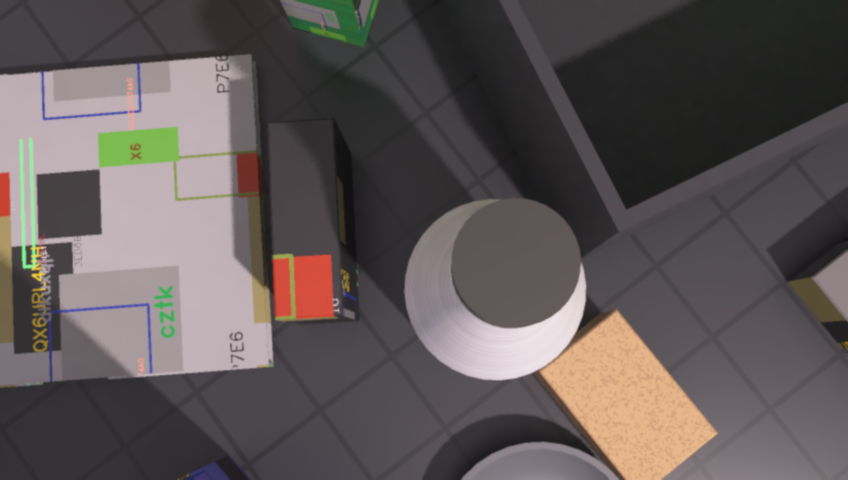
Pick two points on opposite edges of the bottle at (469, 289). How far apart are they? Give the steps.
Physical size ≈ 5.8 cm
Opposite edges: (405, 289), (585, 289)
Apparent size = 585 - 405 = 180 px
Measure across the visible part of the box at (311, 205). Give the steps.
Physical size ≈ 8.4 cm
Opposite edges: (307, 120), (317, 323)
Apparent size = √((317 - 307)² + (323 - 120)²) = 203 px
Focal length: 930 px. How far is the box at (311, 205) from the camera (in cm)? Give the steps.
Distance from the camera = focal length × physical size / apparent size = 930 × 8.4 / 203 = 38.5 cm
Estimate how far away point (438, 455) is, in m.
0.436
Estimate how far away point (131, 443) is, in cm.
44.0
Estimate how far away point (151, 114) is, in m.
0.447
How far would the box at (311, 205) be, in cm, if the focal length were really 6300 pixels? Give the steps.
Distance from the camera = focal length × physical size / apparent size = 6300 × 8.4 / 203 = 260.7 cm
